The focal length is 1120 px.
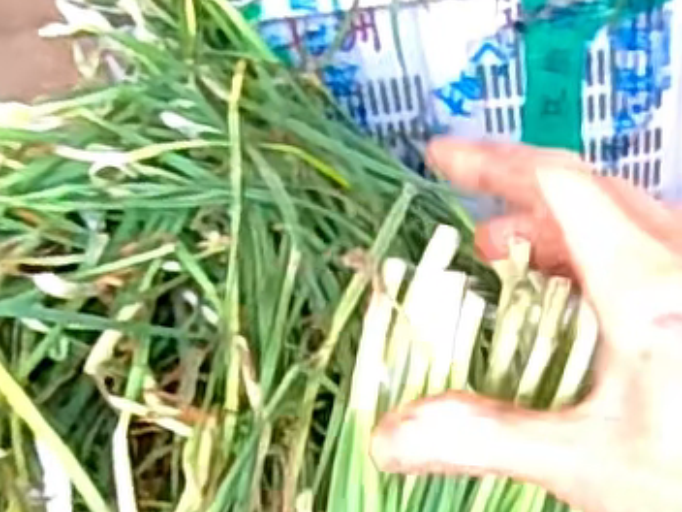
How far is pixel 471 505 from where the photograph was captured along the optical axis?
0.31m

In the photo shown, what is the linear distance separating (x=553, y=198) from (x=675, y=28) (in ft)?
2.67

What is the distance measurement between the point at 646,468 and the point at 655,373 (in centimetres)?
2.3

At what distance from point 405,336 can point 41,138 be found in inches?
21.52

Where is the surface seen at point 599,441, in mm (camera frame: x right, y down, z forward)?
(63, 45, 266)

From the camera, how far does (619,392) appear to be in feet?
0.88

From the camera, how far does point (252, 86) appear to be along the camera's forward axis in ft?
2.62

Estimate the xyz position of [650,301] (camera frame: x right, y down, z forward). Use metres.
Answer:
(0.076, 0.011, 0.268)

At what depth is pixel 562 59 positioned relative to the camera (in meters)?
1.04

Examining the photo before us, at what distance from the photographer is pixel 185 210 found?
2.435 ft

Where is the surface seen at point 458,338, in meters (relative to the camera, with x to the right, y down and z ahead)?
(0.033, 0.023, 0.314)

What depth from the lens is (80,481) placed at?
25.51 inches

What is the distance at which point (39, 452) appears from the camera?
0.65m

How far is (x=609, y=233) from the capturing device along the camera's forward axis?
279mm

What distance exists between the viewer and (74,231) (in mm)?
760

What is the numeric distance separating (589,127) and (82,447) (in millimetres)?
625
